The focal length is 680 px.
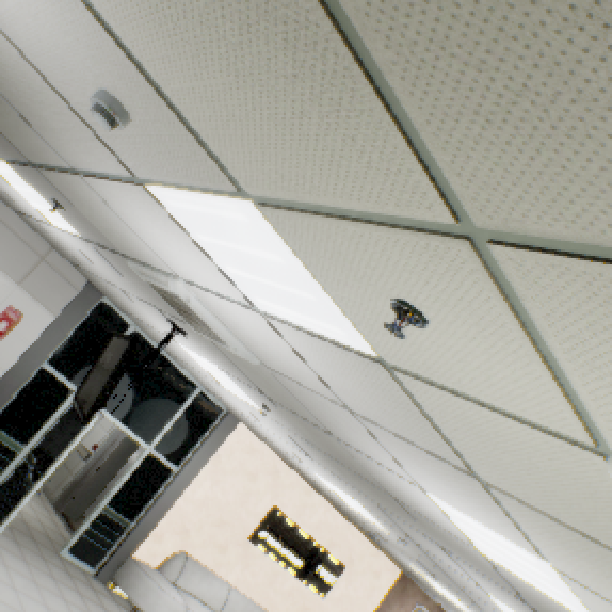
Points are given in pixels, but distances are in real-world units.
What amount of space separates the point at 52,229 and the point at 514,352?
20.5 ft

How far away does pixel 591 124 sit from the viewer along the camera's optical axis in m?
1.13

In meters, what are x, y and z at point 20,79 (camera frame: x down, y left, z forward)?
(-1.09, 1.38, 3.11)

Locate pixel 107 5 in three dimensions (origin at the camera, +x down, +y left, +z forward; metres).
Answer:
(-0.86, 0.57, 1.87)

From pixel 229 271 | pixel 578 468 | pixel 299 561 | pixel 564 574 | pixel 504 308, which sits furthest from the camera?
pixel 299 561

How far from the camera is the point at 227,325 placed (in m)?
4.79

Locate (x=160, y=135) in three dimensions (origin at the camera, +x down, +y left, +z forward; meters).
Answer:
(-0.63, 0.55, 2.47)

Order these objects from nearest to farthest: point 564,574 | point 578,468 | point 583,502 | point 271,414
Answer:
point 578,468, point 583,502, point 564,574, point 271,414

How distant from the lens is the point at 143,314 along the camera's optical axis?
796cm

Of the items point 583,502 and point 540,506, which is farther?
point 540,506

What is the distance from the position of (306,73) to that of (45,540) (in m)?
10.2

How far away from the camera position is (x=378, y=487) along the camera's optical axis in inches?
253

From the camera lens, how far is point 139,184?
10.7ft

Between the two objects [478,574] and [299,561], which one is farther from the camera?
[299,561]

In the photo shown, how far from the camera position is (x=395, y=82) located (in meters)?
1.35

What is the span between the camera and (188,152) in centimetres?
243

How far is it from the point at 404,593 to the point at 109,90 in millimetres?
14464

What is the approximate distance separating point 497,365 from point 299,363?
211 centimetres

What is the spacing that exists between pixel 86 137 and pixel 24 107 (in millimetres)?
619

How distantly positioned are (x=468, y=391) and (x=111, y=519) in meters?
9.12

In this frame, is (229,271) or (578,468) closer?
(578,468)

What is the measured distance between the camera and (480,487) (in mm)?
3688

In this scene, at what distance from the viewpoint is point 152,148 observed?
266cm
